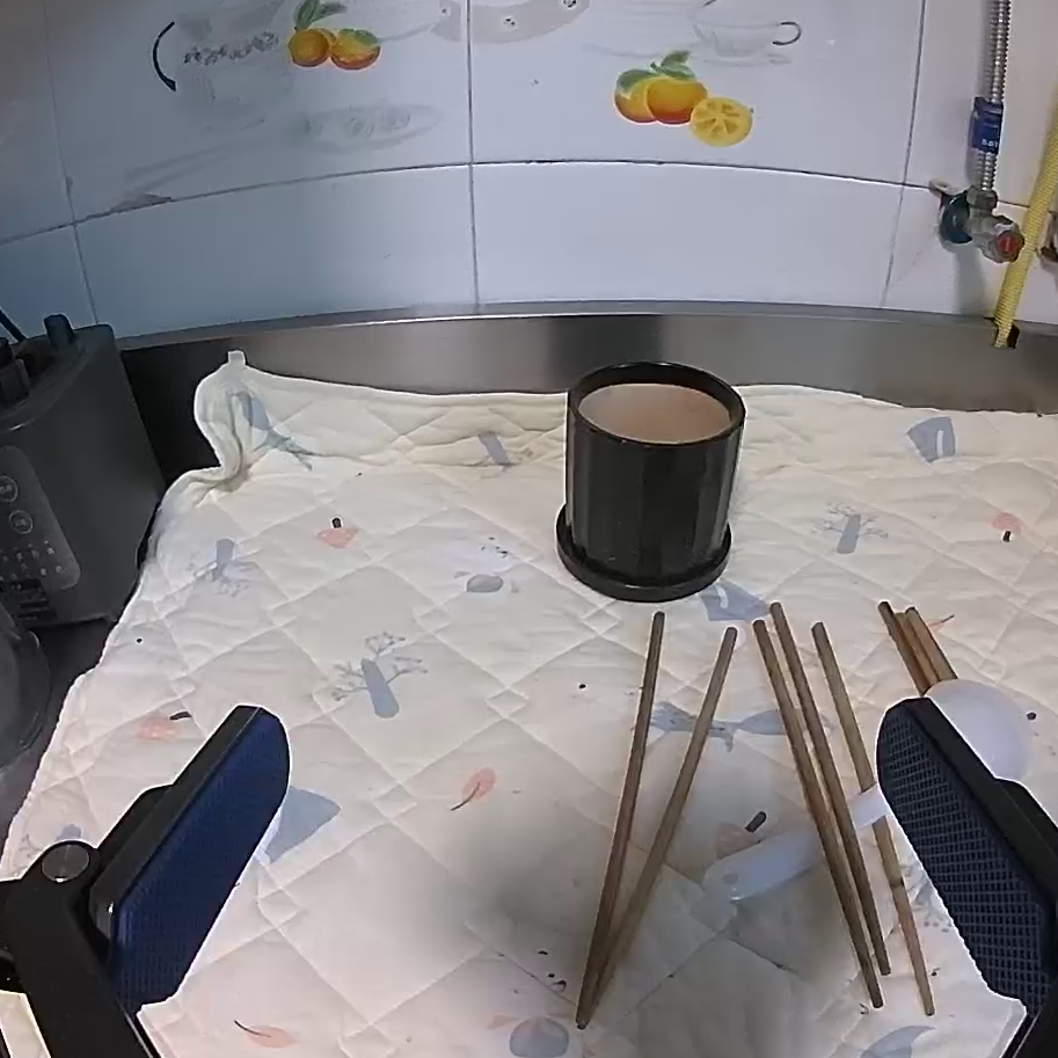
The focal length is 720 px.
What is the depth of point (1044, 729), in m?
0.34
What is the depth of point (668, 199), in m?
0.49
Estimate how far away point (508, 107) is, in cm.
43.6
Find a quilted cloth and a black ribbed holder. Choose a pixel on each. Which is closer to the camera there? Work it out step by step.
Quilted cloth: at (369, 1024), depth ≈ 22.4 cm
Black ribbed holder: at (646, 533), depth ≈ 40.7 cm
Comparison: 22.4 < 40.7
Answer: quilted cloth
